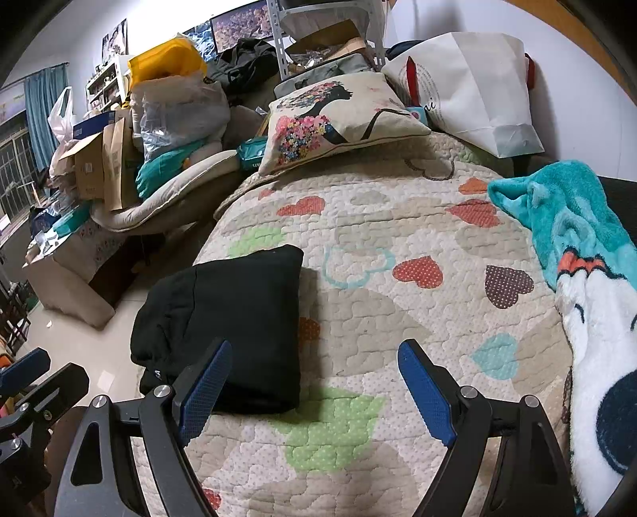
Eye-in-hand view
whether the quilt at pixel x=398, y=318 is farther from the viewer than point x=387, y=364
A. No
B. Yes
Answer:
B. Yes
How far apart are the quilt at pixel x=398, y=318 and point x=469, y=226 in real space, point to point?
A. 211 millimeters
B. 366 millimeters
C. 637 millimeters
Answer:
A. 211 millimeters
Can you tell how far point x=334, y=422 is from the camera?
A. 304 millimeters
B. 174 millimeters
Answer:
B. 174 millimeters
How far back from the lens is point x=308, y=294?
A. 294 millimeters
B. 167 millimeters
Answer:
A. 294 millimeters
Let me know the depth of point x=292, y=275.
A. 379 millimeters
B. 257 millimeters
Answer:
B. 257 millimeters
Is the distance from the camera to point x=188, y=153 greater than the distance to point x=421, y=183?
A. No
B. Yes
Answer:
B. Yes
